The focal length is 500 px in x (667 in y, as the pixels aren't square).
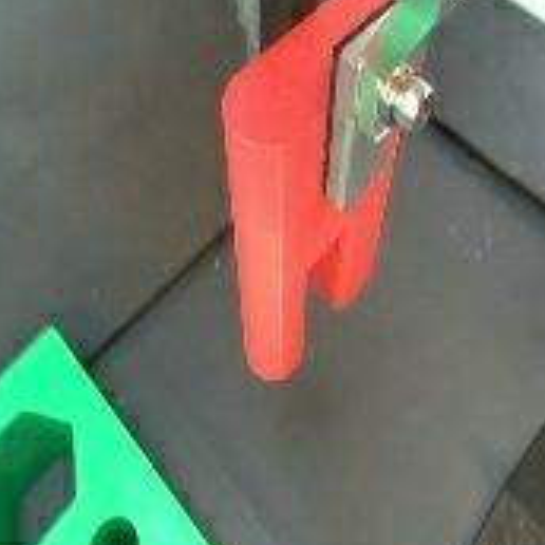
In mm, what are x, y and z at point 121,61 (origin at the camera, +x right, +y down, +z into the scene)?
(-92, -97, 300)

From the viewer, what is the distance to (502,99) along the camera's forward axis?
0.35 metres

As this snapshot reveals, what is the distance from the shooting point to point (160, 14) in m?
0.31

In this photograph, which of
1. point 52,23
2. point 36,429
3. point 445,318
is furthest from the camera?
point 445,318

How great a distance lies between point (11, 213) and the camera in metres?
0.28

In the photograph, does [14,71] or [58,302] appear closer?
[14,71]

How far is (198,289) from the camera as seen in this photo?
33.1cm

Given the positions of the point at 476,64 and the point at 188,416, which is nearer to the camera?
the point at 188,416

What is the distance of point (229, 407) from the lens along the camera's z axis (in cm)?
29.6

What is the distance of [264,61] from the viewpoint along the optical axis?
140mm

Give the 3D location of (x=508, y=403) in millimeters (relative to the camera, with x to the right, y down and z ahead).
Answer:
(138, 57, 288)

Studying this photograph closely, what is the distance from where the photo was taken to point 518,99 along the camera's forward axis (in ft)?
1.13

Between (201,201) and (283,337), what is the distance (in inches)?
6.33

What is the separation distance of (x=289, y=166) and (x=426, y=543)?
19.4 cm

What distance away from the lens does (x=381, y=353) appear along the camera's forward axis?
1.003 feet

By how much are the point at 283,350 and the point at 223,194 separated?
16.1 centimetres

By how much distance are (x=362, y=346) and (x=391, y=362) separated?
0.02m

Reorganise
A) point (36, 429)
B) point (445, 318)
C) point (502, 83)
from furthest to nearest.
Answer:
point (502, 83)
point (445, 318)
point (36, 429)

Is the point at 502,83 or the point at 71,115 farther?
the point at 502,83

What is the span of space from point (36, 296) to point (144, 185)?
7.9cm

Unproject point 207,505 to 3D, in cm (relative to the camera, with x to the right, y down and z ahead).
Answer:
(-3.5, 9.4, 27.3)

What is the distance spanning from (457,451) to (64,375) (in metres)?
0.21

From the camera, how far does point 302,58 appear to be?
141 mm
